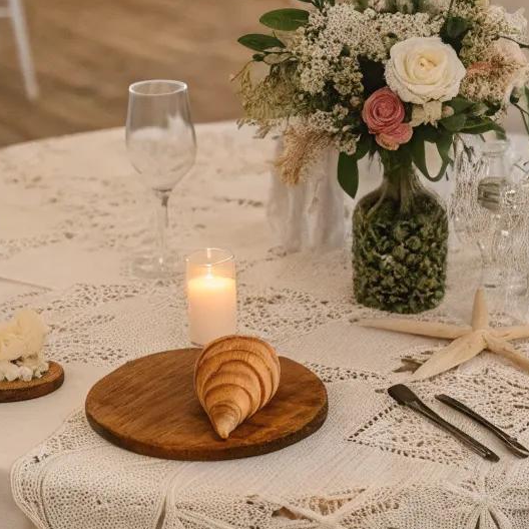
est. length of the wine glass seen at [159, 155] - 0.7 ft
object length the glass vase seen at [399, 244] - 0.5 ft
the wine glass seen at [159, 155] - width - 0.2 ft
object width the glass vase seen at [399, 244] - 0.3 ft
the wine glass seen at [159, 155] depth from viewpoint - 7.9 ft
